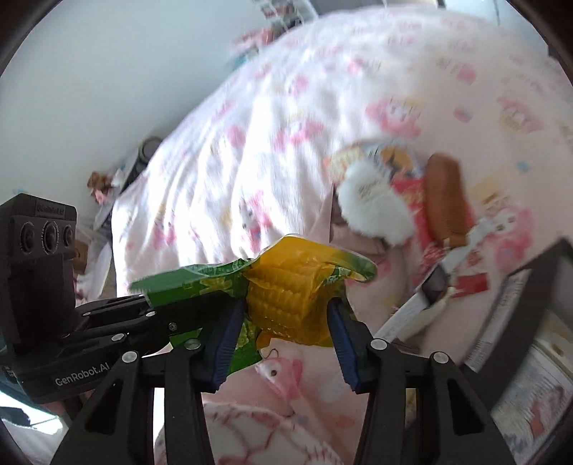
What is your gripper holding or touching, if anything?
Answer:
Your gripper is holding a crinkled, shiny yellow and green item that looks like a wrapper or packet.
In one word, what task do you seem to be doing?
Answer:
Grasping
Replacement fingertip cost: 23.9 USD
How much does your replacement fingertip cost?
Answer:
Your replacement fingertip costs 23.9 USD.
Checking: how far is the spot at (422, 192) from the spot at (426, 297), in centimeters? Number only.
Answer:
10.5
Kindly provide the distance between the spot at (307, 98) and the spot at (448, 200). (Unit: centimeters) Number only.
Answer:
29.8
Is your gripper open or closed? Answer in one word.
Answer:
Closed
In this photo, does the spot at (448, 200) lie less than 9 centimeters from the point the shot was taken from?
Answer:
nope
